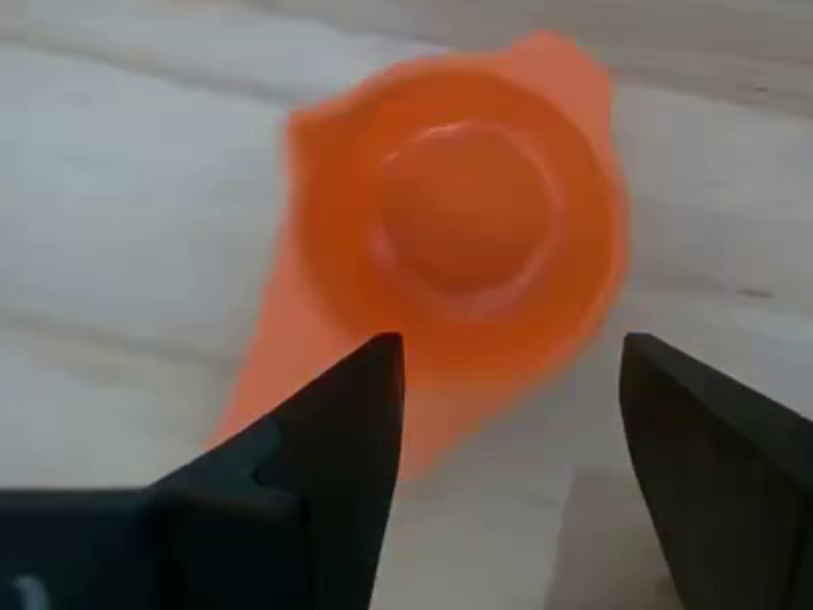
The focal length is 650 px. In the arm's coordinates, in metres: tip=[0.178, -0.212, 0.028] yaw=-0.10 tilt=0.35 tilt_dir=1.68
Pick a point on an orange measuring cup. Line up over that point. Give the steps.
Orange measuring cup: at (453, 236)
Where the gripper would land: (516, 333)
Gap right in the image: about -0.013 m
Gap up in the image: about 0.020 m
Image right, in the arm's axes = (cos(yaw), sin(yaw)) = (cos(-0.10), sin(-0.10)) = (0.995, -0.100)
Image up, in the arm's axes = (-sin(yaw), cos(yaw)) = (0.100, 0.995)
Move = gap right * image right + gap up * image up = -0.013 * (0.995, -0.100) + 0.020 * (0.100, 0.995) = (-0.011, 0.021) m
New position = tip + move = (0.178, -0.212) + (-0.011, 0.021) = (0.167, -0.191) m
Length of the move = sqrt((-0.011)^2 + 0.021^2) = 0.024 m
Already lined up (within 0.02 m)? 0.024 >= 0.02, so no
